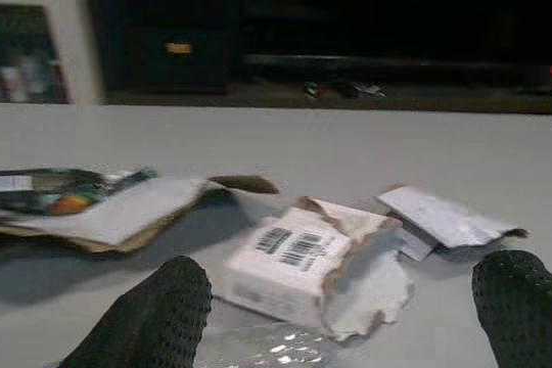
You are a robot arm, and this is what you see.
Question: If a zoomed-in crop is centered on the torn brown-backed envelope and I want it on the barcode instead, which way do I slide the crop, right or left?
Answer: Right.

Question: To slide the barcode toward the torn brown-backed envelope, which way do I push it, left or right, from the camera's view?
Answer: Left.

